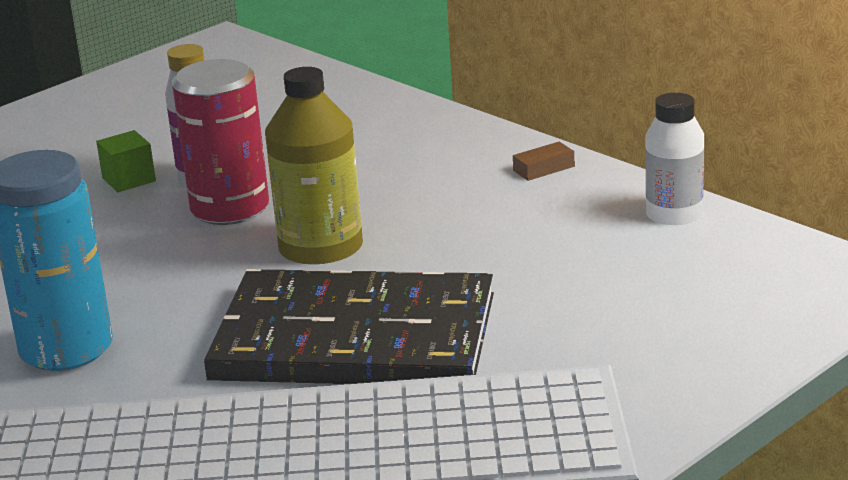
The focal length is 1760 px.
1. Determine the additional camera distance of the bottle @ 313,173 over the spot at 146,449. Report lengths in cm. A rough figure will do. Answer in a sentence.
Seen from the camera, the bottle @ 313,173 lies further off than the spot at 146,449 by about 20 centimetres.
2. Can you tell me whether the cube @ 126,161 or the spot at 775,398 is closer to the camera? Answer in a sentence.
Of the spot at 775,398 and the cube @ 126,161, the one nearer the lens is the spot at 775,398.
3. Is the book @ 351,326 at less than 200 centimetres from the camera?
yep
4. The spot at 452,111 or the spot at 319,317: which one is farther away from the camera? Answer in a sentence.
Comparing the spot at 452,111 with the spot at 319,317, the object at greater depth is the spot at 452,111.
